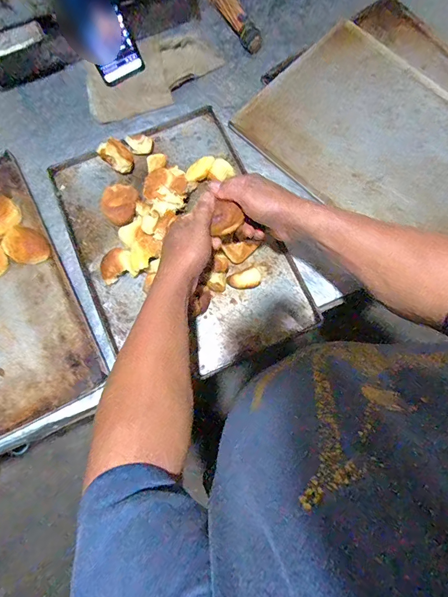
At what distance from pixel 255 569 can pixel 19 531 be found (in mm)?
1486

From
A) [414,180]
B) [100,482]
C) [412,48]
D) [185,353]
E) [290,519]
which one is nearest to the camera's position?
[290,519]

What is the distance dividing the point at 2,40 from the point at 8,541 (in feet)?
4.88

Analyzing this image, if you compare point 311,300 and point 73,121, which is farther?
point 73,121

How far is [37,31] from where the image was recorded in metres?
0.58

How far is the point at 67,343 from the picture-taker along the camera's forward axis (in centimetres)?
54.6

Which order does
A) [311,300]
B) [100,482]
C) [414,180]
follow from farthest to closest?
1. [414,180]
2. [311,300]
3. [100,482]

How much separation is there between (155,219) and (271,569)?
19.86 inches

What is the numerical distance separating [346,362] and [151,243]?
339 mm

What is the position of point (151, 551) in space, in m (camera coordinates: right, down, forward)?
(-0.044, 0.155, 0.213)

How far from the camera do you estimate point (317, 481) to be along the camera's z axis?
20.4 centimetres

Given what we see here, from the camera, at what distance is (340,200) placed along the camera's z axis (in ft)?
1.99

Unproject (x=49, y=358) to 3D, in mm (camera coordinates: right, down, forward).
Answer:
(-269, 92, 539)

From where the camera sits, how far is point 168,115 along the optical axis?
0.65 meters

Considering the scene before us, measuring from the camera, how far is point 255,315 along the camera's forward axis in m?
0.56

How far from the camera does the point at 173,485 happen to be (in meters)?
0.28

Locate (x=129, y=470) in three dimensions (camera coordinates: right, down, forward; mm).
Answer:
(-74, 135, 273)

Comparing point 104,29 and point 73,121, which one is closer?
point 104,29

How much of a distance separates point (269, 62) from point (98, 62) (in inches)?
12.66

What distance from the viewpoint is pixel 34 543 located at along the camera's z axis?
1262 millimetres

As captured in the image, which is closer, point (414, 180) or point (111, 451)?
point (111, 451)

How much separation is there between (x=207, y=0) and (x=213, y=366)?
2.335 ft

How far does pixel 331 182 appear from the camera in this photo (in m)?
0.61
